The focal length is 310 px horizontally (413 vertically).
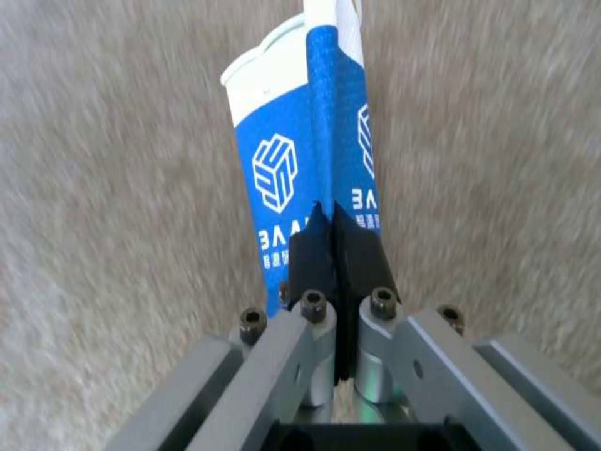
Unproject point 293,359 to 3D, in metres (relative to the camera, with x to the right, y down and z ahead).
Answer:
(-0.002, 0.025, 0.075)

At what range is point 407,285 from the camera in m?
0.21

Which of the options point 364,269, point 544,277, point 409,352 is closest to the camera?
point 409,352

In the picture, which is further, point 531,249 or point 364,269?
point 531,249

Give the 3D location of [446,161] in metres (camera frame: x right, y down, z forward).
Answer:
(0.104, -0.034, 0.217)

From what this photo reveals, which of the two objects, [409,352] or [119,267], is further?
[119,267]

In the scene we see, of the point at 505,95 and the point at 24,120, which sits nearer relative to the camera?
the point at 505,95

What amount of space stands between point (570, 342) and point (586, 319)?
0.050 feet

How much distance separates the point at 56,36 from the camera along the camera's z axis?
301 millimetres

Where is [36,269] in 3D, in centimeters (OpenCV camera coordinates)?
(-23.6, 3.0, 26.9)

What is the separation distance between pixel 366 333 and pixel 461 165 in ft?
0.54

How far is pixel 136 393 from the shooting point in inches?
9.37

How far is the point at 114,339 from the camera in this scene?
248mm

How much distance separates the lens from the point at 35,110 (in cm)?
28.9

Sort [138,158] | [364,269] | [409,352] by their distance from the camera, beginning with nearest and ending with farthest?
[409,352]
[364,269]
[138,158]

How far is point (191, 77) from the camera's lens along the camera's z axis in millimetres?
268

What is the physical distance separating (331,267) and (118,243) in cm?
22.2

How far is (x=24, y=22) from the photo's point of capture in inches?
12.22

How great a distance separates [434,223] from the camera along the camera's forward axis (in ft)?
0.70

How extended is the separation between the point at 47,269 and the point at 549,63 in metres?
0.42

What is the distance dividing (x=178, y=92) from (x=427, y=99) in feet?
0.68

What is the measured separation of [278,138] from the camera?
0.16 metres

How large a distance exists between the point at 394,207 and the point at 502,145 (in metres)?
0.08
